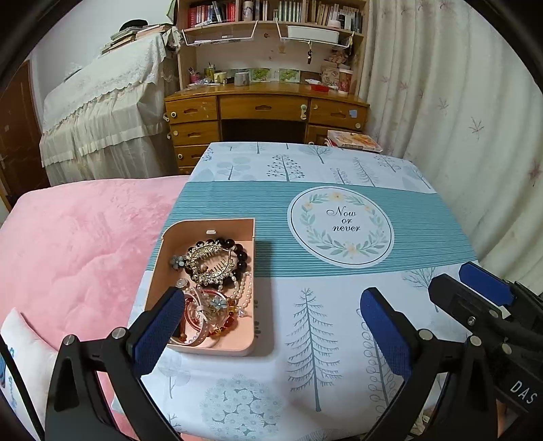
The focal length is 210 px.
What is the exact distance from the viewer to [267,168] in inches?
18.76

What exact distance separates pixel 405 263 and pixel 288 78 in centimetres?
154.9

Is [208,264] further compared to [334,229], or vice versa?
[334,229]

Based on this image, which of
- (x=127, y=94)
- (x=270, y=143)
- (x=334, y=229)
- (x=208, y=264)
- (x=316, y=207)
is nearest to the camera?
(x=208, y=264)

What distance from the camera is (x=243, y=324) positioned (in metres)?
0.235

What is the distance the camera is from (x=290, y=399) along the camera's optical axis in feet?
0.570

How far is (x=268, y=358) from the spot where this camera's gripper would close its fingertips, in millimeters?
138

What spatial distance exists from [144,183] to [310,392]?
0.780 metres

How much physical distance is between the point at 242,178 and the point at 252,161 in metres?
0.078

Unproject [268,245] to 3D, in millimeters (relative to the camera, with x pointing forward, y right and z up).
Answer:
(322, -2, -24)

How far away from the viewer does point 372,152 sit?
0.867 meters

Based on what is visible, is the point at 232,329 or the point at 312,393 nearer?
the point at 312,393

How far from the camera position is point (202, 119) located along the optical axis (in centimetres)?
104.2

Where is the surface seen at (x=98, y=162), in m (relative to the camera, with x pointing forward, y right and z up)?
(1.060, -1.238, 0.487)

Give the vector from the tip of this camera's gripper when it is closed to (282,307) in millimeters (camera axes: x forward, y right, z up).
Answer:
(124, 15, -64)

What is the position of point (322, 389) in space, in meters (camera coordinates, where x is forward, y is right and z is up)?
(0.181, 0.060, -0.180)

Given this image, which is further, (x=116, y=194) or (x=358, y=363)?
(x=116, y=194)

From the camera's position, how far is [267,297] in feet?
0.864

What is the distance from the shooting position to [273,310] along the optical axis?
0.251 m

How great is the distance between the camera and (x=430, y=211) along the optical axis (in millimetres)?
399

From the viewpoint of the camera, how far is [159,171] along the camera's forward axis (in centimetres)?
120.9

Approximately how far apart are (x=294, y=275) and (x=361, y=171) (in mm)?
358

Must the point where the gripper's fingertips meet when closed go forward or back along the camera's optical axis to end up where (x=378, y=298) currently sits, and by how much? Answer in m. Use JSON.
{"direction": "back", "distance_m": 0.038}

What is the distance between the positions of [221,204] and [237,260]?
13.8cm

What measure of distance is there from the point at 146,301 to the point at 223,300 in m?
0.095

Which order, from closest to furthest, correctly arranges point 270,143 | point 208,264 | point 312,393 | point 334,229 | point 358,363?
point 312,393
point 358,363
point 208,264
point 334,229
point 270,143

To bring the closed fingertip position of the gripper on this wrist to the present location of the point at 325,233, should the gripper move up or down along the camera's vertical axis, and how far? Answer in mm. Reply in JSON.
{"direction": "up", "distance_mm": 29}
